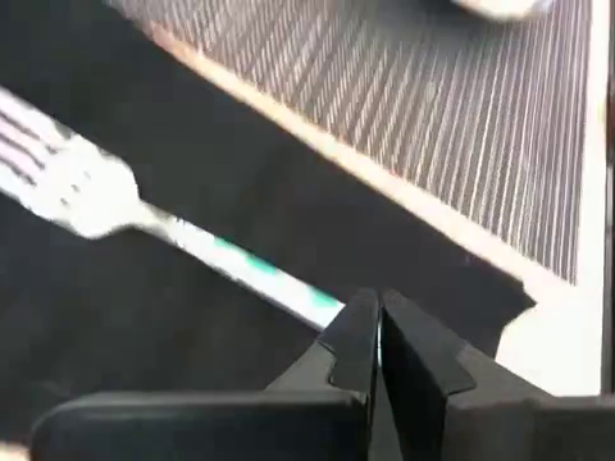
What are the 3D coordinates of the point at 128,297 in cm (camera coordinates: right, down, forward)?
(-5.6, 2.1, 13.4)

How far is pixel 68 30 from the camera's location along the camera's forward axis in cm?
14.6

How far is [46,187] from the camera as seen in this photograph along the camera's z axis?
0.13m

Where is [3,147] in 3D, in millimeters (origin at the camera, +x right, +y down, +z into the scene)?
(-91, -25, 131)

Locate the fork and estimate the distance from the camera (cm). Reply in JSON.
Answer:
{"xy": [95, 192], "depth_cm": 14.0}

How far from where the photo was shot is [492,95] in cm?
24.1

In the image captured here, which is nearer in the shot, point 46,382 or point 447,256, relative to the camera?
point 46,382

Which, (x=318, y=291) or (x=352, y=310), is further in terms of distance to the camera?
(x=318, y=291)

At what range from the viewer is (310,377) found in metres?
0.06

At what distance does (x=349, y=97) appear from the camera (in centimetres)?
19.3

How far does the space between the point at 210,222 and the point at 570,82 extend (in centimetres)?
27.9

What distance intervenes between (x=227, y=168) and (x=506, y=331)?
0.16 metres

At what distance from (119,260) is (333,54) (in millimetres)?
131

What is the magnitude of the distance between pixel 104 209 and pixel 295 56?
0.10 metres

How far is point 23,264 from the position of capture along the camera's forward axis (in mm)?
125

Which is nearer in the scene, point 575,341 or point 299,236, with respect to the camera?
point 299,236

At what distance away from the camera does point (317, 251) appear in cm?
16.6

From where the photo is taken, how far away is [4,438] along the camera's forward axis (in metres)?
0.12
